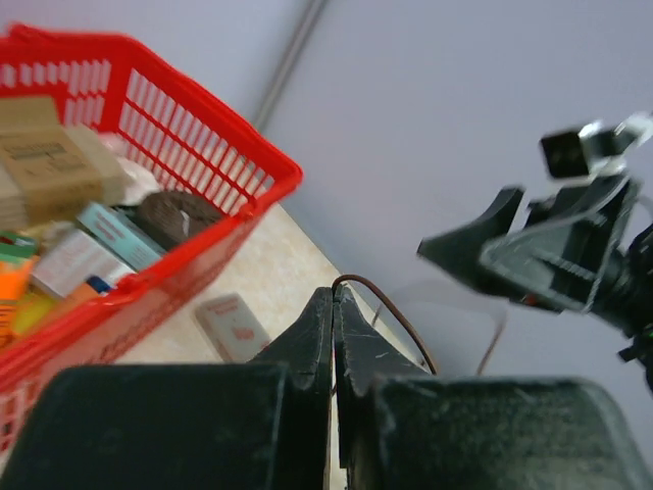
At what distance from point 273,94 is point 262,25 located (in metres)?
0.158

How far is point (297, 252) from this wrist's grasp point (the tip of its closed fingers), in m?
0.654

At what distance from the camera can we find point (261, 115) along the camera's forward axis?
3.054 feet

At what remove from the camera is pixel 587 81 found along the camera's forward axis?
57.7 cm

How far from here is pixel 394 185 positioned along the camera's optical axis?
31.00 inches

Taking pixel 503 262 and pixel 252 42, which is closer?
pixel 503 262

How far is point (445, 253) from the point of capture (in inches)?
12.47

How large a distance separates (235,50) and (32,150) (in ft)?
1.499

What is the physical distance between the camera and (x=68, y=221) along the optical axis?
448 mm

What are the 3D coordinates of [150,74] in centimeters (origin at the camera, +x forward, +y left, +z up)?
(53.6, 24.6, 23.3)

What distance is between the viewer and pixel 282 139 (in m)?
0.927

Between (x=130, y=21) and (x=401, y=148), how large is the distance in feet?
1.625

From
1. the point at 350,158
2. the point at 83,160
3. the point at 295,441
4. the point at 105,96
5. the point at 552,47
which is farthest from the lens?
the point at 350,158

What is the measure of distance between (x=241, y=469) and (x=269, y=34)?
887 mm

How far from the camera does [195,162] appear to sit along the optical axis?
0.566m

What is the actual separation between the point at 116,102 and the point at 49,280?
0.963ft

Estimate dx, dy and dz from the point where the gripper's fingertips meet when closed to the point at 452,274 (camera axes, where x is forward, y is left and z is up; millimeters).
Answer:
(171, -96, -4)

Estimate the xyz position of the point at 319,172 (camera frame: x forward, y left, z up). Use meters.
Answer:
(0.883, 0.026, 0.163)

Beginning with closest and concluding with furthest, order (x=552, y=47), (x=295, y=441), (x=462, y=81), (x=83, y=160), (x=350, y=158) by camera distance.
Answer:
(x=295, y=441), (x=83, y=160), (x=552, y=47), (x=462, y=81), (x=350, y=158)

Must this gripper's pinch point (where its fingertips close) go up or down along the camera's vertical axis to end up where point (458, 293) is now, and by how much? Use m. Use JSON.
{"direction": "down", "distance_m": 0.072}

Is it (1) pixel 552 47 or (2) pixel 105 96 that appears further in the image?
(1) pixel 552 47

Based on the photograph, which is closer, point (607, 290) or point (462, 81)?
point (607, 290)

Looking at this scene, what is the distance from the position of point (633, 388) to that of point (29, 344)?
2.587 feet

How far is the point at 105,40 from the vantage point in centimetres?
49.6

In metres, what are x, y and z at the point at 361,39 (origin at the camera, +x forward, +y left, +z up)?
(0.761, -0.057, 0.396)

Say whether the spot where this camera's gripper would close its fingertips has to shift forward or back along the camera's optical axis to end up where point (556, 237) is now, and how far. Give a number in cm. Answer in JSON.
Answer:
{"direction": "forward", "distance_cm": 11.0}

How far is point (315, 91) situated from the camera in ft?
2.775
